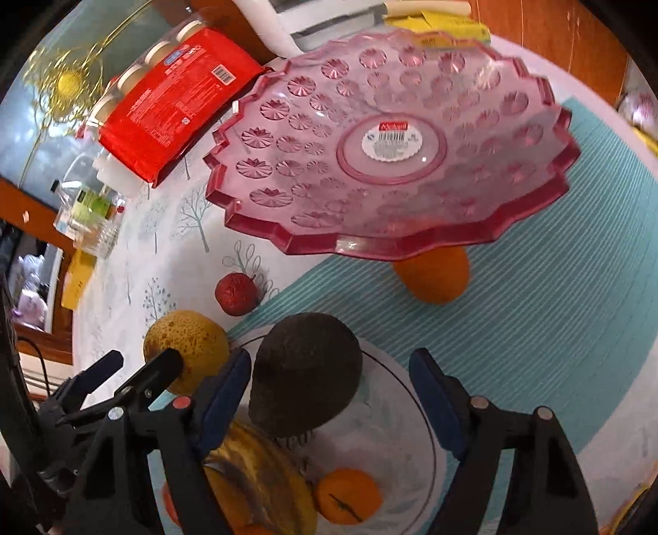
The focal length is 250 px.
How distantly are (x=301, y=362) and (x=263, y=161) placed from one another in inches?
6.22

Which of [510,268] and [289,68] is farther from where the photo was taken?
[289,68]

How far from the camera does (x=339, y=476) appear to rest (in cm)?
11.2

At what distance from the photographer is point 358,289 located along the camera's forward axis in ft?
0.545

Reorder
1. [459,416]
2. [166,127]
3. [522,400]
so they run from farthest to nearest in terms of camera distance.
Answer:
[166,127] → [522,400] → [459,416]

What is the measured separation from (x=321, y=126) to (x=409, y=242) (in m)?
0.188

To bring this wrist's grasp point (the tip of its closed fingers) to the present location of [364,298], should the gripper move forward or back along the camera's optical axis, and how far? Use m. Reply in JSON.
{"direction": "forward", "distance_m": 0.033}

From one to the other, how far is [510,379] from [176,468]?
0.166 m

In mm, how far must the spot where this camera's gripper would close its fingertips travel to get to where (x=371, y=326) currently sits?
38

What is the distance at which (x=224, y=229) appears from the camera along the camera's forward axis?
9.05 inches

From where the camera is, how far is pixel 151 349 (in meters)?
0.140

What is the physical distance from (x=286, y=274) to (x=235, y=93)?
360mm

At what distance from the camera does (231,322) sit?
0.194m

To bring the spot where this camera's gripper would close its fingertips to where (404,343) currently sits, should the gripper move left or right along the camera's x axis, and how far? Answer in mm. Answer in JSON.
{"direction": "right", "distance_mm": 44}

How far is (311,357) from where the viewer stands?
0.372 feet

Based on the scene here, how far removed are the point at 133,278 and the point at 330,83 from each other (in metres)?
0.356

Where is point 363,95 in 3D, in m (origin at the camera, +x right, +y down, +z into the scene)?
(0.035, -0.196, 0.207)

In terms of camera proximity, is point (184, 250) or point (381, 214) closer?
point (381, 214)

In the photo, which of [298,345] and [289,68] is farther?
[289,68]

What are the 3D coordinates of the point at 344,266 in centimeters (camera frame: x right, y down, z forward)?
(1.0, -1.2, 17.5)

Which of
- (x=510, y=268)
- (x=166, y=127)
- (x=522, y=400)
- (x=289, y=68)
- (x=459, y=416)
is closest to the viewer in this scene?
(x=459, y=416)

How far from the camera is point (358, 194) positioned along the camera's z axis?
17.6 cm

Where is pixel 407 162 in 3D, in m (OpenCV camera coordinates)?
(0.062, -0.097, 0.179)

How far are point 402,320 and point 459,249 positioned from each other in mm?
58

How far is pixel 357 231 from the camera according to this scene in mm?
107

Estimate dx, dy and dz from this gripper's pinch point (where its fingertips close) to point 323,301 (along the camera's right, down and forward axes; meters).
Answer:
(-0.006, -0.024, 0.043)

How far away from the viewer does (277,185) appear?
172 millimetres
